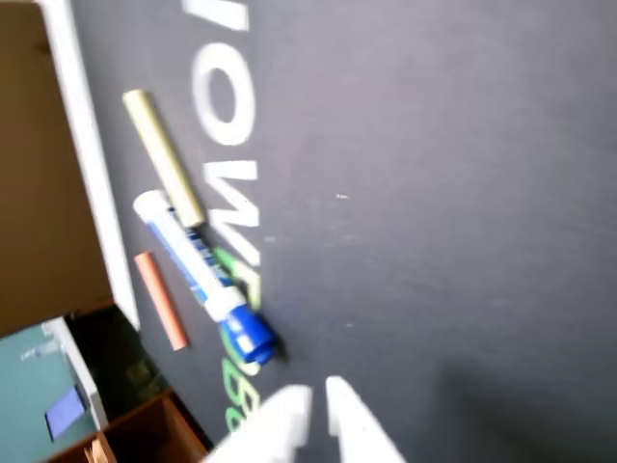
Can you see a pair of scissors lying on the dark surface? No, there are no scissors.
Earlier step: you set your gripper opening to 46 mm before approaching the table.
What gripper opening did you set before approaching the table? You set the gripper opening to 46 mm.
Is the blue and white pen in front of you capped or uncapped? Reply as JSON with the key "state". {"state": "capped"}
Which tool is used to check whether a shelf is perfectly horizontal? A spirit level.
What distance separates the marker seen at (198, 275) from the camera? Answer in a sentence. The marker seen at (198, 275) has a depth from the camera of 17.3 centimetres.
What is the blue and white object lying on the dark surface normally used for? It is normally used for writing or drawing, for example on a whiteboard.
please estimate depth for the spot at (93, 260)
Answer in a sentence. Seen from the camera, the spot at (93, 260) lies at a depth of 48.7 centimetres.
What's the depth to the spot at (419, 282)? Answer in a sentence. By my estimate, the spot at (419, 282) is 9.7 centimetres from the camera.
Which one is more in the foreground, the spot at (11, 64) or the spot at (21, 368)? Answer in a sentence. Of the spot at (11, 64) and the spot at (21, 368), the camera is closer to the spot at (11, 64).
